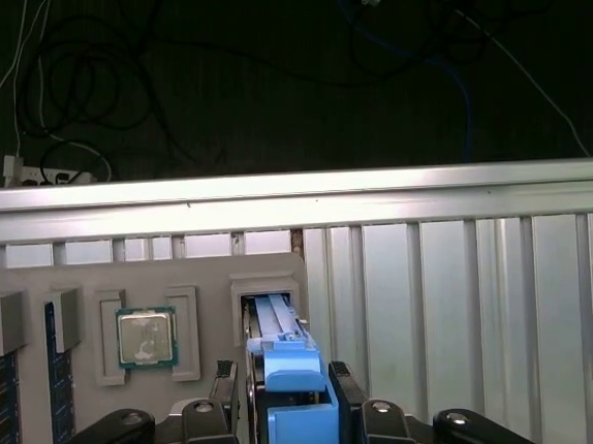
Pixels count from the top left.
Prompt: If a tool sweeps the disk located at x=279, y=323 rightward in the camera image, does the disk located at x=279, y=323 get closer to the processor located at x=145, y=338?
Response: No.

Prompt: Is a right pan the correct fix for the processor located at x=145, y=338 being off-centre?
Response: No.

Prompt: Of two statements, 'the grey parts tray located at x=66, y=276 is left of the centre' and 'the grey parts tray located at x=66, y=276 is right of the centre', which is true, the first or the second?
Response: The first.

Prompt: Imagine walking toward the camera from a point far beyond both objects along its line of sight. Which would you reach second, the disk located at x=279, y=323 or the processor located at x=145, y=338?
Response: The disk.

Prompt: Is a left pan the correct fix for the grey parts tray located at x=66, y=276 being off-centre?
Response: Yes.

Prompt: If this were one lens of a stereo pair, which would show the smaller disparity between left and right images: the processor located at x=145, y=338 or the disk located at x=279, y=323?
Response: The processor.

